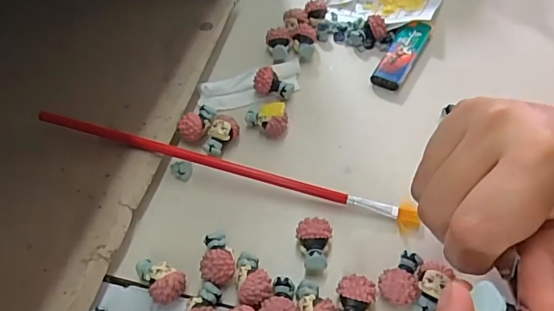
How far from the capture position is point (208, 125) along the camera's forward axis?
0.315 meters

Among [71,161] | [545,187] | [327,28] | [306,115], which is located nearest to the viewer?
[545,187]

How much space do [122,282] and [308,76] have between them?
200 millimetres

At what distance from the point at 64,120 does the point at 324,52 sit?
20.0 cm

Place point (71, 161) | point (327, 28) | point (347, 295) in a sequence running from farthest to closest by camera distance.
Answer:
point (327, 28) > point (71, 161) > point (347, 295)

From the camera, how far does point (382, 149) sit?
0.308 m

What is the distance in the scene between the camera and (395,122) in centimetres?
32.2

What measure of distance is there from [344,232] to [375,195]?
31mm

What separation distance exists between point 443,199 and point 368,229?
0.107 metres

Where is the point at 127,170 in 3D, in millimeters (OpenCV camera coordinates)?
(-93, 9, 285)

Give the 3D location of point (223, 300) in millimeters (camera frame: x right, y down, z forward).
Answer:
(-29, 79, 251)

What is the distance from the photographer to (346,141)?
0.315m

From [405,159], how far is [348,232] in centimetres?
6.5

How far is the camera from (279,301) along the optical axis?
0.230 meters

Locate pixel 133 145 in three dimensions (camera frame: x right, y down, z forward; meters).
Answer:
(-0.092, -0.006, 0.295)

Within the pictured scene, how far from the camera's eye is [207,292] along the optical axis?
0.242m

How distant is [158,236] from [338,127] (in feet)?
0.465

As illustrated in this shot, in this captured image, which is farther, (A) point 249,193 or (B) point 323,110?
(B) point 323,110

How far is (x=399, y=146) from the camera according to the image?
1.008 feet

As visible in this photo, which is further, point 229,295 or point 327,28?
point 327,28

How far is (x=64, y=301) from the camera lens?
23.5cm

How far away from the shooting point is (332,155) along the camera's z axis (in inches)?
12.15

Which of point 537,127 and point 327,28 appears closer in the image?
point 537,127
